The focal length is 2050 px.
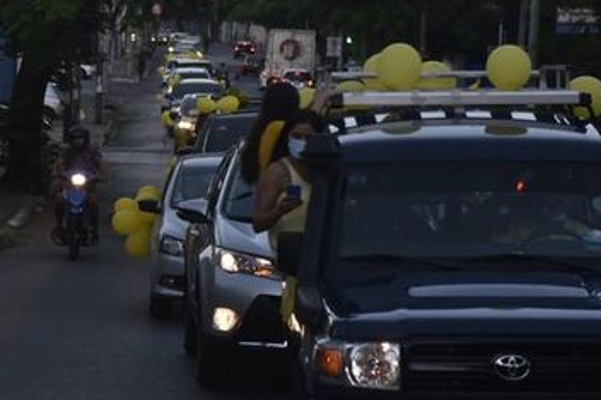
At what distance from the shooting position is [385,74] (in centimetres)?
1303

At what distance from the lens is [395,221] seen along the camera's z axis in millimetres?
9604

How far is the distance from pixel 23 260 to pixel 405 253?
1640cm

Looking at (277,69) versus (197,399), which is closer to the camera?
(197,399)

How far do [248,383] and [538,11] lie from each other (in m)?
43.4

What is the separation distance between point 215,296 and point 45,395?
4.37 feet

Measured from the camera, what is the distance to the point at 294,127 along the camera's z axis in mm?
11932

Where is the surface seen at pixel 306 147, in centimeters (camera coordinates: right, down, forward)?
(3, -25, 979)

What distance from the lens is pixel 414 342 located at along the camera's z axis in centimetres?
846

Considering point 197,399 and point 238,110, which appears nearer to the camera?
point 197,399

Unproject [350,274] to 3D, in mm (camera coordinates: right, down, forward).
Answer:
(230, 339, 9380)

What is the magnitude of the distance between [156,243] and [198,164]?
1.58m

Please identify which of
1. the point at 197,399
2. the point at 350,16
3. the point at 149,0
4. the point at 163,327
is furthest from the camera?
the point at 350,16

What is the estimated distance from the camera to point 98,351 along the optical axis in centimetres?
1631

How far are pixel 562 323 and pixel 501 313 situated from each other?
0.84 ft

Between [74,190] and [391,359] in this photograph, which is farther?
[74,190]

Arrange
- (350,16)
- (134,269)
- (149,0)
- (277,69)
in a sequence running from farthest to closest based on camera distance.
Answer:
(277,69) > (350,16) > (149,0) > (134,269)

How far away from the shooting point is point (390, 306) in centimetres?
871

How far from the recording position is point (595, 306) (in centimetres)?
875

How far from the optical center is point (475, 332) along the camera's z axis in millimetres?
8479

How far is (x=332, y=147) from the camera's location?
31.9 feet

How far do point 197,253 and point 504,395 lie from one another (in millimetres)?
6845

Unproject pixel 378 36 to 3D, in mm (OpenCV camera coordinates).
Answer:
(2677, -5621, 70644)
